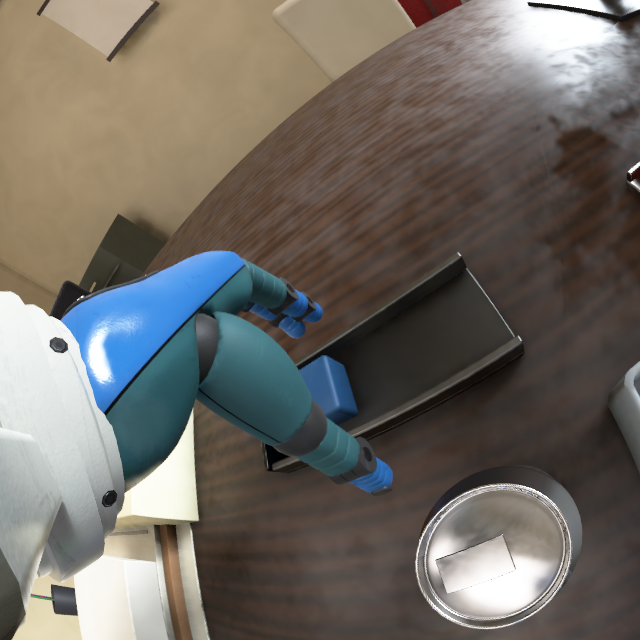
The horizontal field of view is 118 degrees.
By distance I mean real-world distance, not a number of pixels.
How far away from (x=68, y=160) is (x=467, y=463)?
283.4 centimetres

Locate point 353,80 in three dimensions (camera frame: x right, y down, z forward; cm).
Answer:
(8.2, -58.4, 59.8)

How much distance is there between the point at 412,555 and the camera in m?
0.163

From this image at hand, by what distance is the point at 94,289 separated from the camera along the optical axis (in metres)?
1.865

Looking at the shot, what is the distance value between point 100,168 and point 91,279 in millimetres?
881

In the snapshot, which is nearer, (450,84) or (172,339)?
(172,339)

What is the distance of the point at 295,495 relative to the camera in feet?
0.797

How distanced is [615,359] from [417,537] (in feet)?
0.577

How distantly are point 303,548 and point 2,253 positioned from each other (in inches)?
144.61

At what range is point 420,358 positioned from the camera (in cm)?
22.3

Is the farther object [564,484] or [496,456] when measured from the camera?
[496,456]

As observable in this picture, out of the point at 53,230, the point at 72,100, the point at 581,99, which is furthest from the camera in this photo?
the point at 53,230

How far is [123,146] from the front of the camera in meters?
1.723

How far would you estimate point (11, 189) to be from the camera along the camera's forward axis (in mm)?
1534

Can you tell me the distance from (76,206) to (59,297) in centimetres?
113.2

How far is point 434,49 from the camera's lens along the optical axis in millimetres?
443

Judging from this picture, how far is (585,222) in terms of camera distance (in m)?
0.174

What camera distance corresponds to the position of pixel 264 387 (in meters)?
0.086

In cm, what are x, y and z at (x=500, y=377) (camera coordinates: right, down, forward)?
(12.2, 3.9, 18.3)

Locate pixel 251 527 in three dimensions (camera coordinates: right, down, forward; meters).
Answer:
(-0.068, 0.205, 0.254)

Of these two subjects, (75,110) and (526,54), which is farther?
(75,110)

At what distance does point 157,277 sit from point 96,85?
2.508m

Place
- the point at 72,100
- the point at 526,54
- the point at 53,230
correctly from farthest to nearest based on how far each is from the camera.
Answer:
the point at 53,230 > the point at 72,100 > the point at 526,54
